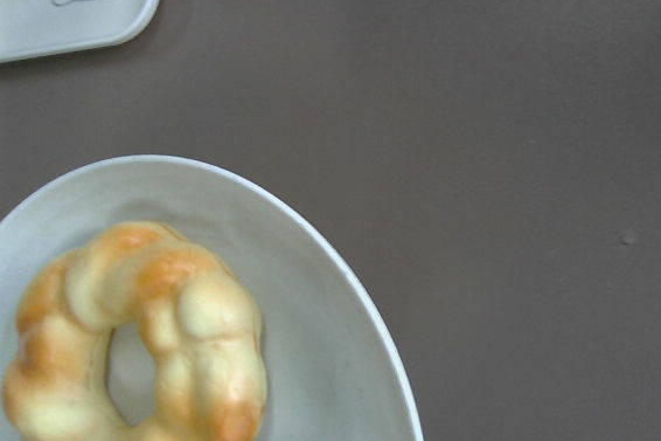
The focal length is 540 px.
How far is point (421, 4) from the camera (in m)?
0.29
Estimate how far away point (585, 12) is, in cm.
26.6
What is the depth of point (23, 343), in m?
0.19
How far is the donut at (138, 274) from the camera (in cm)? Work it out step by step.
Actual size: about 8.7 cm
Opposite edges: (19, 346), (258, 346)
Size in the image = 258 - 19 = 239 px
Depth = focal length * actual size / size in the image = 540 * 8.7 / 239 = 19.7 cm
